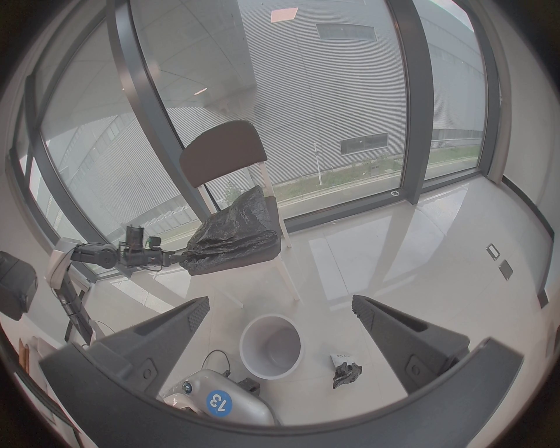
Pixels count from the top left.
1. Is it the surface at (269,197) or the surface at (208,289) that's closer to the camera? Answer in a sentence.
Comparing the surface at (269,197) with the surface at (208,289), the nearer to the camera is the surface at (269,197).
2. Does the surface at (206,353) appear closer to the camera than the surface at (344,354) in this picture?
no
3. Range to the surface at (274,318)? Tell me briefly.
The camera depth at the surface at (274,318) is 0.528 meters.
4. What's the camera depth reading for the surface at (343,309)? Tell me briefly.
The camera depth at the surface at (343,309) is 0.643 meters.
5. What's the distance to the surface at (335,218) from the camera position? Answer in a sentence.
The range from the camera to the surface at (335,218) is 1.059 meters.
6. How much is the distance from the surface at (344,354) to the surface at (206,353)? Answer in a sentence.
A straight line from the surface at (344,354) to the surface at (206,353) would be 0.716 meters long.
